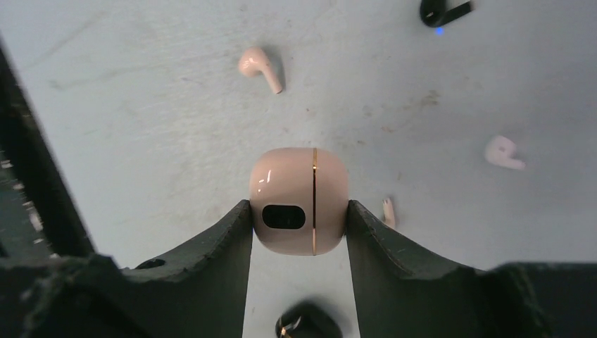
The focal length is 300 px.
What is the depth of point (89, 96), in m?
0.202
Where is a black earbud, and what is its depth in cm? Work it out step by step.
Position in the image: (436, 14)
Edge pixels: (419, 13), (467, 13)
Apparent span = 467 − 419 = 48 px
True span ≈ 2.9 cm
Distance = focal length × true span ÷ apparent span = 300 × 2.9 ÷ 48 = 18.1 cm
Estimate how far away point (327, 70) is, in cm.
19.1
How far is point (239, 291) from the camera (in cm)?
10.7
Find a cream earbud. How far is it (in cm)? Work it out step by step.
Position in the image: (500, 149)
Edge pixels: (502, 166), (510, 141)
Apparent span = √((510 − 502)² + (166 − 141)²) = 26 px
True span ≈ 1.8 cm
Distance = focal length × true span ÷ apparent span = 300 × 1.8 ÷ 26 = 20.8 cm
